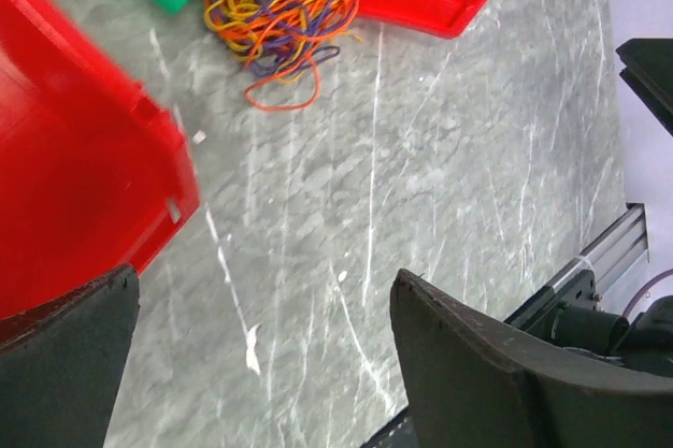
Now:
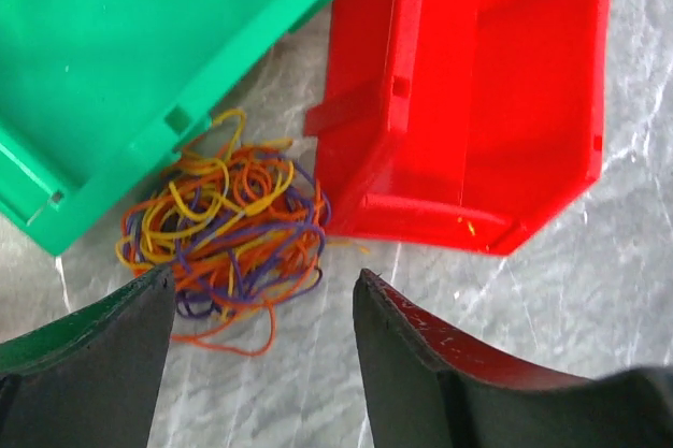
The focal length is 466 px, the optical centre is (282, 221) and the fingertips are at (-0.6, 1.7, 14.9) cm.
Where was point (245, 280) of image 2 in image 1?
[313, 24]
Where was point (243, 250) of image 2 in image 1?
[307, 2]
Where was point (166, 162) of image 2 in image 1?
out of view
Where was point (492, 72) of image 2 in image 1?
out of view
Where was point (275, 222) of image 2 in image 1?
out of view
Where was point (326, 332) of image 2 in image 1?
[341, 102]
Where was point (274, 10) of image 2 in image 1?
out of view
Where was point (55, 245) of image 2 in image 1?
[175, 2]
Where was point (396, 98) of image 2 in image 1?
out of view
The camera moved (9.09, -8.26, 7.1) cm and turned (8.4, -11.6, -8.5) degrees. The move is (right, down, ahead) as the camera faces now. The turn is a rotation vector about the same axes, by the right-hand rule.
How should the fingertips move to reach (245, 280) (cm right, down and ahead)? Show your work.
In image 1: (313, 24)
Lens distortion: small
Corrected for the turn = (313, 24) rotated by (-8.4, 11.6, 8.5) degrees = (430, 108)
Disparity in x = 430 − 245 = 185 px
Pixels from centre = 430 − 282 = 148 px
Depth = (focal length × move right − pixels from centre × move ahead) ÷ disparity = (466 × 9.09 − 148 × 7.1) ÷ 185 = (4235.94 − 1050.8) ÷ 185 = 3185.14 ÷ 185 = 17.2 cm
Right of the camera = (x − centre x) × depth ÷ focal length = (245 − 282) × 17.2 ÷ 466 = -1.4 cm
Down from the camera = (y − centre y) × depth ÷ focal length = (280 − 221) × 17.2 ÷ 466 = 2.2 cm
Offset = (right, down, depth) − fingertips = (-1.4, 2.2, 17.2) − (-0.6, 1.7, 14.9) = (-0.8, 0.5, 2.3) cm
Would closing now pinch that exact spot? no
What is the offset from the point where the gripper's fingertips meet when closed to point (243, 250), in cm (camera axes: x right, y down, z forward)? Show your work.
In image 1: (307, 2)
Lens distortion: small
Corrected for the turn = (307, 2) rotated by (-8.4, 11.6, 8.5) degrees = (427, 87)
Disparity in x = 427 − 243 = 184 px
Pixels from centre = 427 − 282 = 145 px
Depth = (focal length × move right − pixels from centre × move ahead) ÷ disparity = (466 × 9.09 − 145 × 7.1) ÷ 184 = (4235.94 − 1029.5) ÷ 184 = 3206.44 ÷ 184 = 17.4 cm
Right of the camera = (x − centre x) × depth ÷ focal length = (243 − 282) × 17.4 ÷ 466 = -1.5 cm
Down from the camera = (y − centre y) × depth ÷ focal length = (250 − 221) × 17.4 ÷ 466 = 1.1 cm
Offset = (right, down, depth) − fingertips = (-1.5, 1.1, 17.4) − (-0.6, 1.7, 14.9) = (-0.9, -0.6, 2.5) cm
Would closing now pinch that exact spot? no
